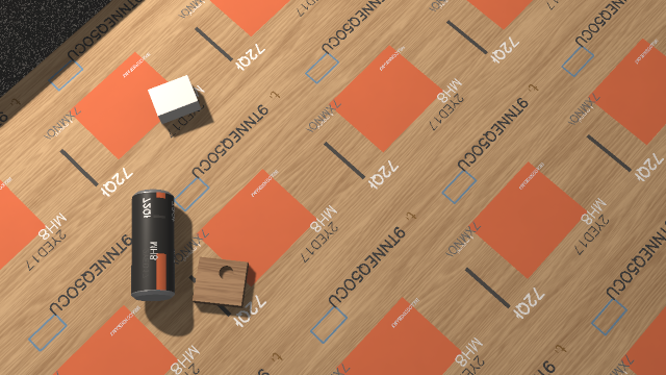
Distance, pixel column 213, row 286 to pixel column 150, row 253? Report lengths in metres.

0.09

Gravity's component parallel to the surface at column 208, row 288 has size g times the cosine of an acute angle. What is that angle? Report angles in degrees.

90

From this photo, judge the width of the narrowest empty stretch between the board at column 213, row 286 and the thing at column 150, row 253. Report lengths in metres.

0.02

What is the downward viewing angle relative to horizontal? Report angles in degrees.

73

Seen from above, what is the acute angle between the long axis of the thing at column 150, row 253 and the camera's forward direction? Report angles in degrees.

3

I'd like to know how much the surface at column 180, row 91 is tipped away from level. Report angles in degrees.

0

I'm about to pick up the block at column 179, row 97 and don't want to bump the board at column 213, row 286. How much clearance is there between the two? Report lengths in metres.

0.20

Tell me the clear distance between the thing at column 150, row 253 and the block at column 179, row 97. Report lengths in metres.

0.11

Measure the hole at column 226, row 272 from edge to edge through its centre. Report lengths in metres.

0.02

